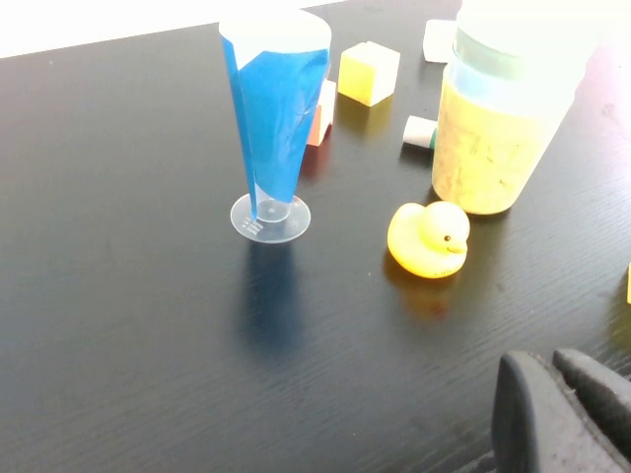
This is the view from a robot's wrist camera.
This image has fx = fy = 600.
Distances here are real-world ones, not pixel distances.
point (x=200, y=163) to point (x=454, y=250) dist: 8.0 inches
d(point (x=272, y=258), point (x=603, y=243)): 8.9 inches
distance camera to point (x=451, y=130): 15.4 inches
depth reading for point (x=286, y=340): 12.7 inches
